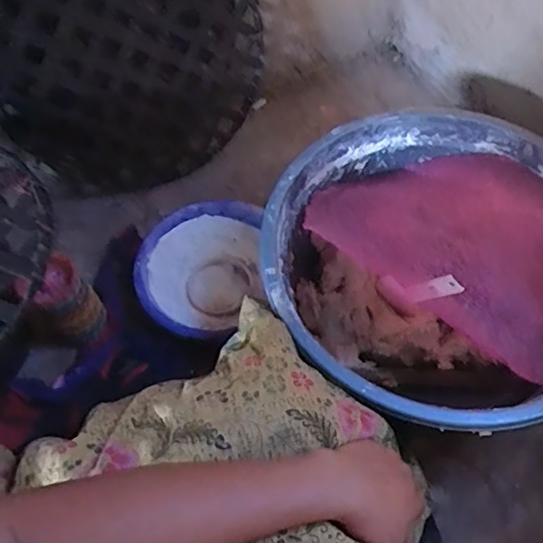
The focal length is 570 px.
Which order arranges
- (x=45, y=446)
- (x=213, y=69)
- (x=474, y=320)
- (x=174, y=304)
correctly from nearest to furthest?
(x=45, y=446) < (x=474, y=320) < (x=174, y=304) < (x=213, y=69)

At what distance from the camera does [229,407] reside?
0.46 m

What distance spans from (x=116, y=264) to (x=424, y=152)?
455 mm

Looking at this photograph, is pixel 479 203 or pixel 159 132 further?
pixel 159 132

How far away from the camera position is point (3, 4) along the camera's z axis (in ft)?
2.32

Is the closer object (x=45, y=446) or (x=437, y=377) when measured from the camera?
(x=45, y=446)

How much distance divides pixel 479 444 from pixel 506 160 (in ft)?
1.22

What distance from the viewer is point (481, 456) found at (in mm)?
652

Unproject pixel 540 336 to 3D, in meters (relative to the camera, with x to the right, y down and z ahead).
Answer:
(0.307, 0.074, 0.609)

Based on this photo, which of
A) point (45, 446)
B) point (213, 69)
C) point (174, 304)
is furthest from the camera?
point (213, 69)

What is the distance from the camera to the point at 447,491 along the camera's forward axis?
628 millimetres

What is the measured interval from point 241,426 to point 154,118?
1.931ft

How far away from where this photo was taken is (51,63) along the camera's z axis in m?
0.75

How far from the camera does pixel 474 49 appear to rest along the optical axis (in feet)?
2.86

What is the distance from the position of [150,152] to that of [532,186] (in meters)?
0.57

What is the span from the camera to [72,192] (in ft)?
2.95

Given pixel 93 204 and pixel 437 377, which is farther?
pixel 93 204

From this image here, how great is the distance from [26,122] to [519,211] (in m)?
0.65

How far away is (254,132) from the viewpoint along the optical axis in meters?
0.96

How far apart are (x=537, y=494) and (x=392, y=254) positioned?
335 mm

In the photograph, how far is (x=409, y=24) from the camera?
3.210 feet

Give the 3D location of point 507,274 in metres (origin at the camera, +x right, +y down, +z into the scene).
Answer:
(0.279, 0.004, 0.635)

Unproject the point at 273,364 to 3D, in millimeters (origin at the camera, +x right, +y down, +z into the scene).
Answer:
(4, 80, 483)
